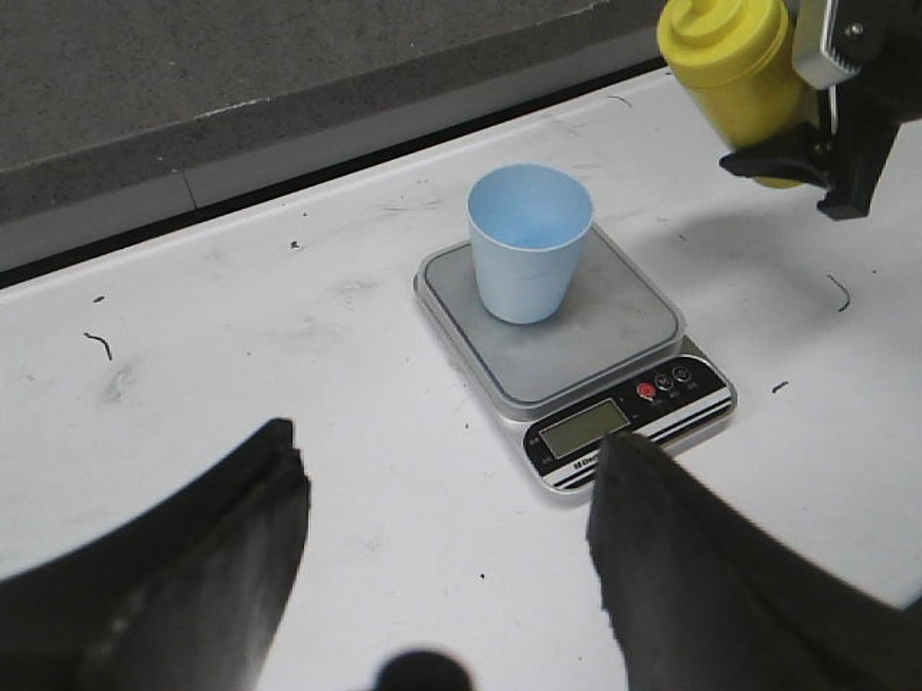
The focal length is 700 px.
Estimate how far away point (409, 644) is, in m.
0.37
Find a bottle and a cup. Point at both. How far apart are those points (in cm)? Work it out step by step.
Bottle: pixel (725, 49), depth: about 36.2 cm
Cup: pixel (529, 212), depth: about 45.3 cm
Difference across the image: about 11.4 cm
Depth difference = 45.3 - 36.2 = 9.1 cm
Straight-line distance = sqrt(difference across the image^2 + depth difference^2) = sqrt(11.4^2 + 9.1^2) = 14.6 cm
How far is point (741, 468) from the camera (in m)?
0.44
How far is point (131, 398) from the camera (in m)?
0.47
